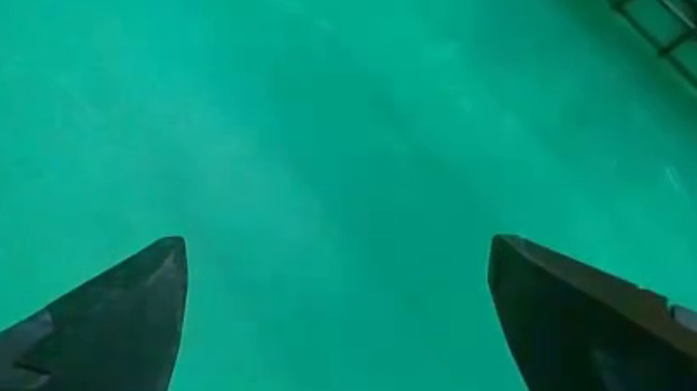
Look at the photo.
How far is the spot at pixel (38,95) from where the picture was taken?
Answer: 27.1 centimeters
Estimate depth: the spot at pixel (323,110).
Answer: 26.5 centimeters
What's the depth of the spot at pixel (368,288) in this frame?
Answer: 25.4 centimeters
